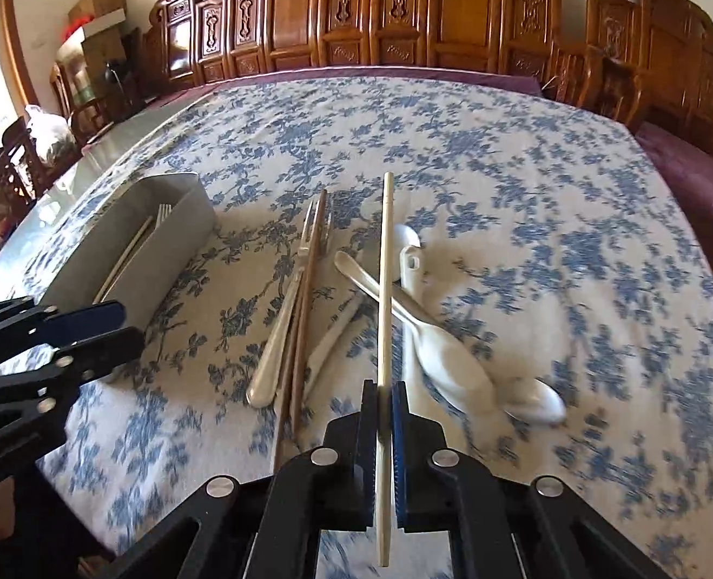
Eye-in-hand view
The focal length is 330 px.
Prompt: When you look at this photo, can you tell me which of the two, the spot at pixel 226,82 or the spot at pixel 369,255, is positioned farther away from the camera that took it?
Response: The spot at pixel 226,82.

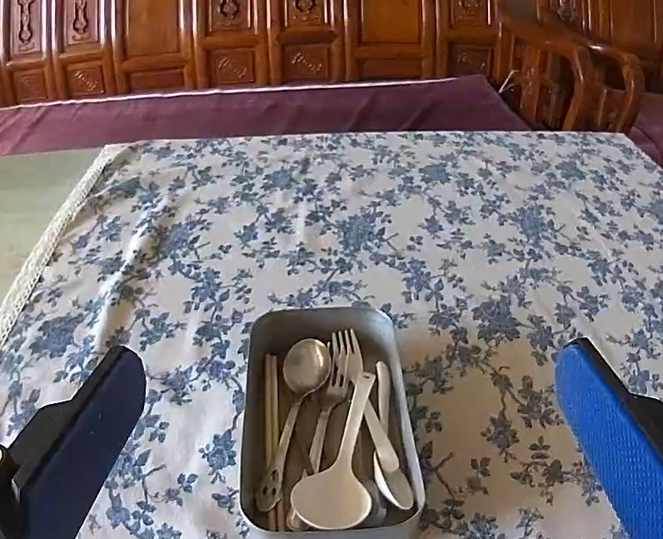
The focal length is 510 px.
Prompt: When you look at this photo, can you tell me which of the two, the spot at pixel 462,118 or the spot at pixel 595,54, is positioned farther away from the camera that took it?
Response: The spot at pixel 462,118.

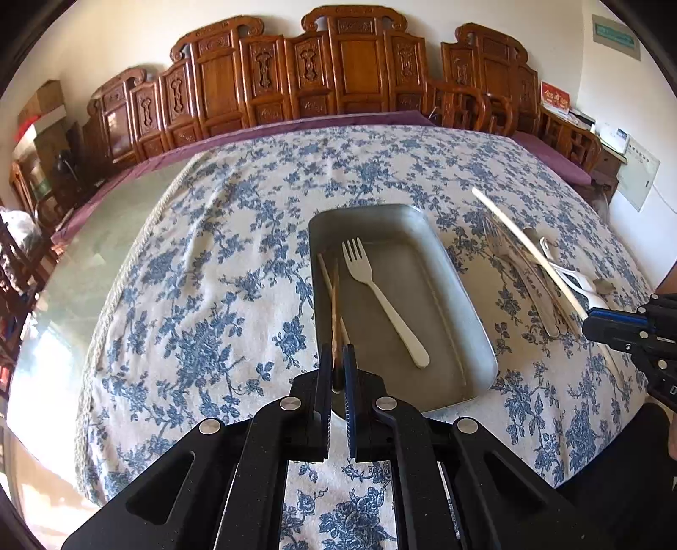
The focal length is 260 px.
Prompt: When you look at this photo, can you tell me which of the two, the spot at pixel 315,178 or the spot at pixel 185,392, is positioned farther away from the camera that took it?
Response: The spot at pixel 315,178.

